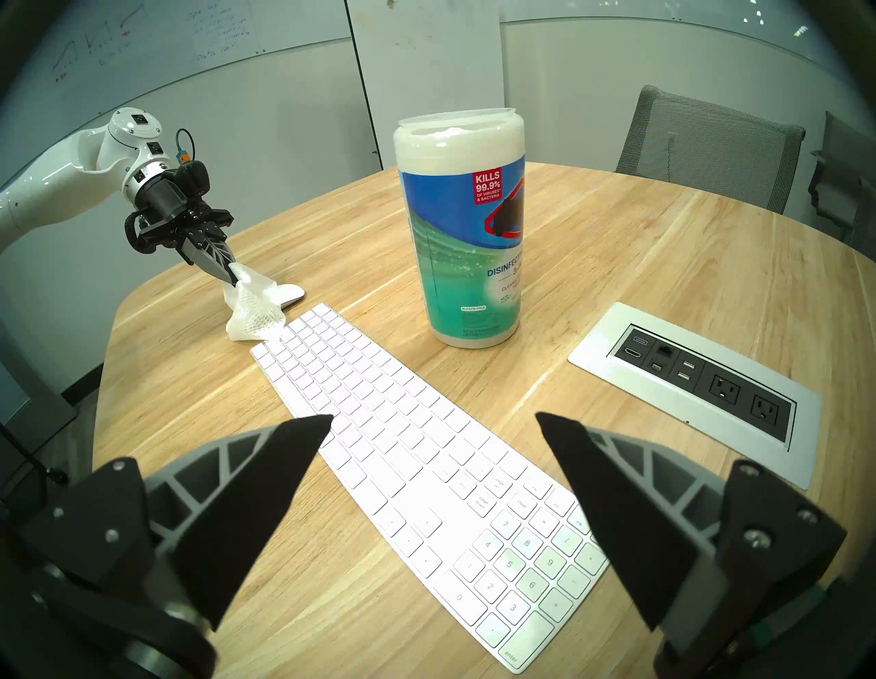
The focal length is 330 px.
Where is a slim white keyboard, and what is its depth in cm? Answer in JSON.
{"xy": [491, 534], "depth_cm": 21.7}
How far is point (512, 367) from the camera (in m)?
0.33
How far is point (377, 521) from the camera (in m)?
0.24
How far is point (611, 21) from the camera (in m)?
1.61
